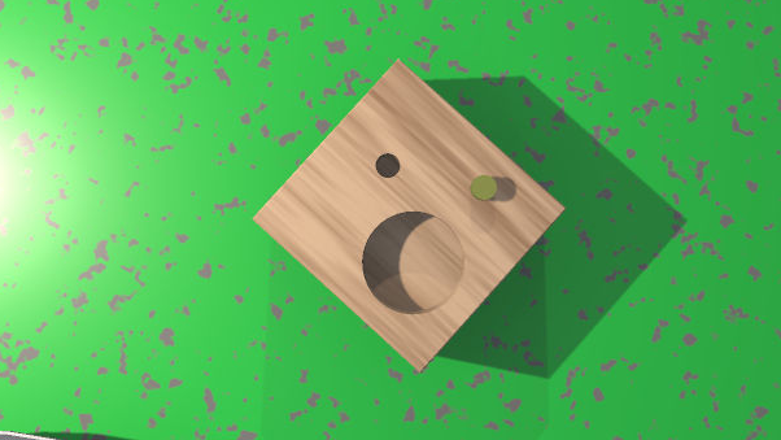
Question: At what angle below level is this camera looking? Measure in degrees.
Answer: 89

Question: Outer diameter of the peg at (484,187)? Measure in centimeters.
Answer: 0.9

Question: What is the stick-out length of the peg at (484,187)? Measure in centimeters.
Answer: 0.6

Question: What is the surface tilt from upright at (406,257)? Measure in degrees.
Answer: 90

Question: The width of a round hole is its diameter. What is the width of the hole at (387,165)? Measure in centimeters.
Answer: 0.9

